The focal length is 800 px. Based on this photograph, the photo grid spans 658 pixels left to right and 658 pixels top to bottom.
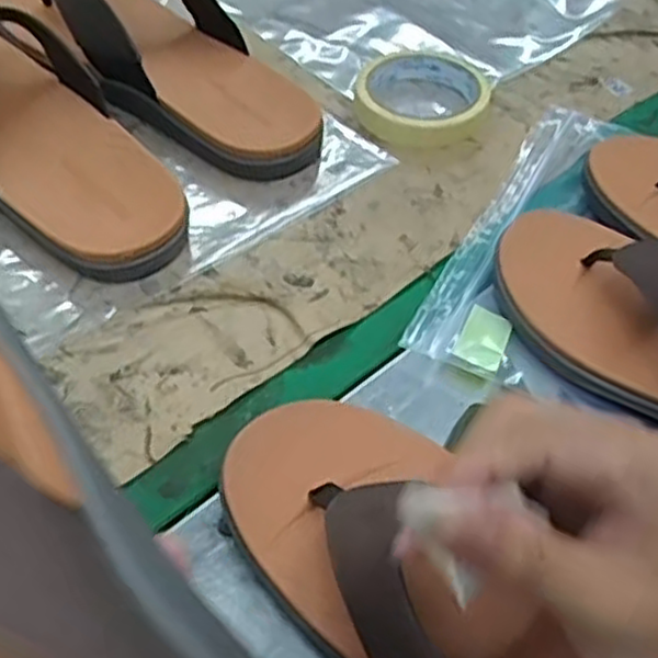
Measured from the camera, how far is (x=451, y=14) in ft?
2.308

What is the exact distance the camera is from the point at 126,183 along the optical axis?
497 millimetres

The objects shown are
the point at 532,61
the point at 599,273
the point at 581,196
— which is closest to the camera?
the point at 599,273

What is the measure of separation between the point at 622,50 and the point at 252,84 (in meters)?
0.313

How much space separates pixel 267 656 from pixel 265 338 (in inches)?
6.91

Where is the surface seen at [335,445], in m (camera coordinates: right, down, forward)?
(0.003, 0.055, 0.377)

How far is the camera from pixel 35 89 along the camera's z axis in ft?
1.789

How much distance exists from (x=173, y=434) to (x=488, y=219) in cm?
25.2

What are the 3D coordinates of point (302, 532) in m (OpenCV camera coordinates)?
(-0.012, 0.090, 0.354)

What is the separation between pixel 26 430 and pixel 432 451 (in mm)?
231

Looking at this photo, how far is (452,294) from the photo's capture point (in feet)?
1.555

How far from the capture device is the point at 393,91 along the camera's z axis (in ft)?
2.077

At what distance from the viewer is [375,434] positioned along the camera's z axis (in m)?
0.383

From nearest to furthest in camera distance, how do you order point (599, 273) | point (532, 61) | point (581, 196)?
point (599, 273) < point (581, 196) < point (532, 61)

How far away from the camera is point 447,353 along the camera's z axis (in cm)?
43.4

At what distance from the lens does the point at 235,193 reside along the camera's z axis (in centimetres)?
54.8

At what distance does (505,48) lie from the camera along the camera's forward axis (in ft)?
2.157

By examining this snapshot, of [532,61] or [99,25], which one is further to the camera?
[532,61]

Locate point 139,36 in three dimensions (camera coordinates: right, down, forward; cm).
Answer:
(-13.8, -21.4, 59.2)

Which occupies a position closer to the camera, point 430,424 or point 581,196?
point 430,424

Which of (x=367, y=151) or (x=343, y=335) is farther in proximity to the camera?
(x=367, y=151)

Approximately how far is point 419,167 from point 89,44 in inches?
9.62

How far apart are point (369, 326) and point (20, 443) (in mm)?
302
